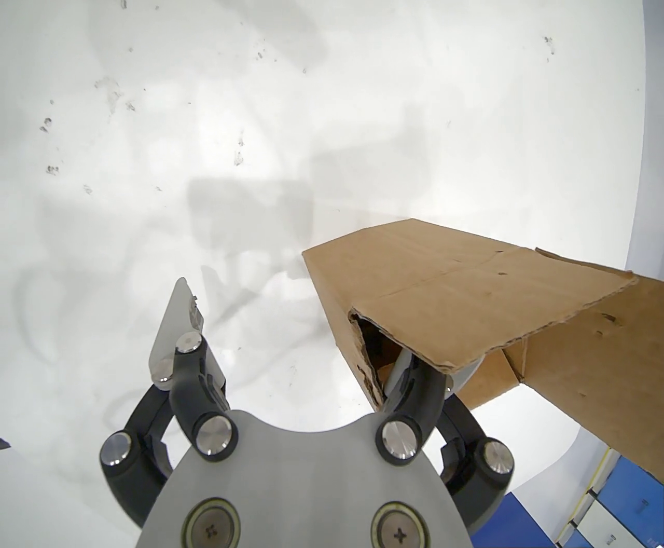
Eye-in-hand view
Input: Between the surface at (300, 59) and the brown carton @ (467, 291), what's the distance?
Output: The distance is about 13.9cm.
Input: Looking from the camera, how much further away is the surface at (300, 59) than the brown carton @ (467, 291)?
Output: It's 4.5cm deeper.
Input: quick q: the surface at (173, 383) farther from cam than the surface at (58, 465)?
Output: no
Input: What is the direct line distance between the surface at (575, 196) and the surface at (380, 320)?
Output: Estimated: 25.5cm.
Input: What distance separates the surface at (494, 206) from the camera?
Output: It's 18.9cm away.
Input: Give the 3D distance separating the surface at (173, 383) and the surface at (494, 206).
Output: My estimate is 22.5cm.
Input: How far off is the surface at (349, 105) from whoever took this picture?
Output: Somewhere near 14.1cm.
